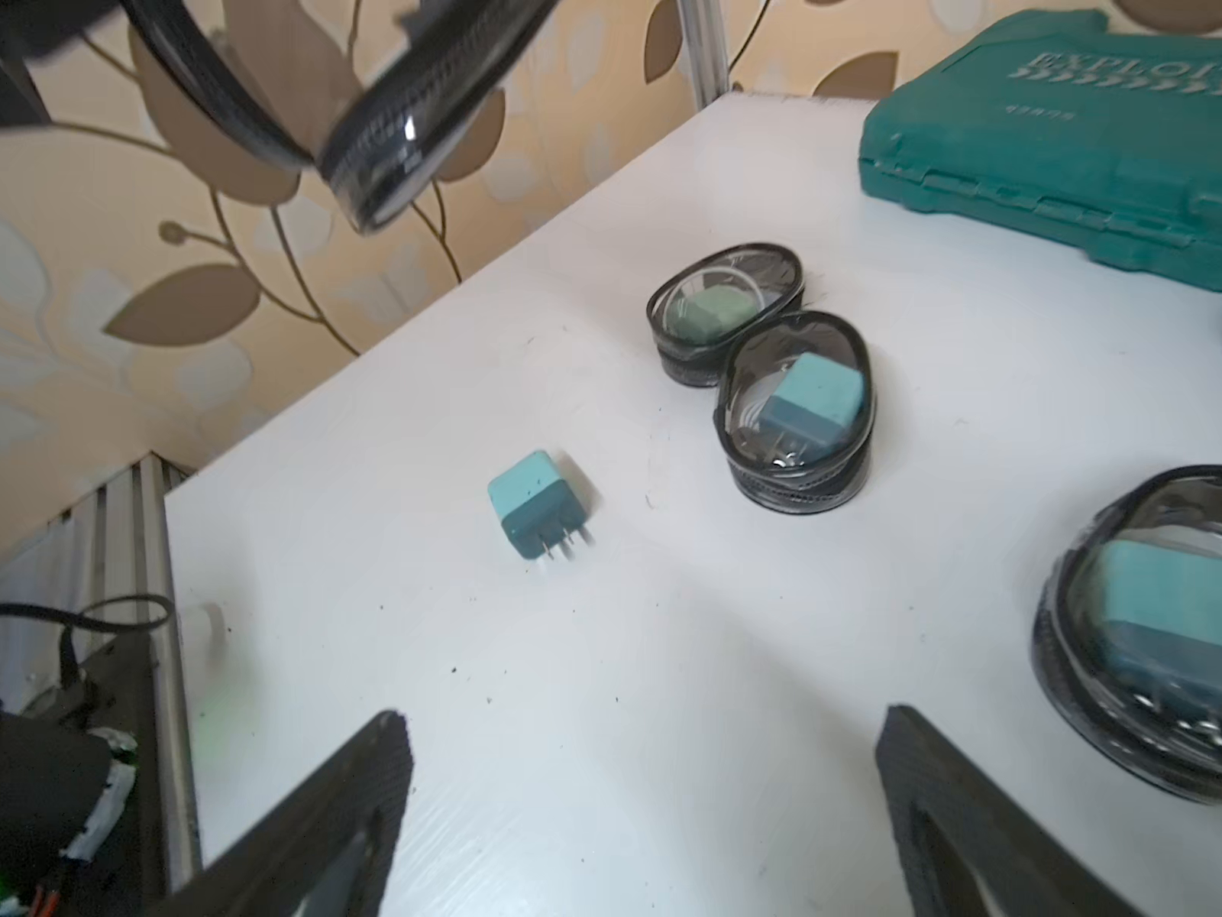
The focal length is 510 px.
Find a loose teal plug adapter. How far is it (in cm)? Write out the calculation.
Location: (534, 504)
Endpoints: (509, 468), (561, 543)
Apparent size = sqrt((561 - 509)^2 + (543 - 468)^2) = 91 px
Actual size ≈ 4.9 cm
Depth = focal length * actual size / apparent size = 510 * 4.9 / 91 = 27.5 cm
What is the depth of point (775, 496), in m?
0.25
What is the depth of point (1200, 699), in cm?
14.9
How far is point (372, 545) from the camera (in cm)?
32.7
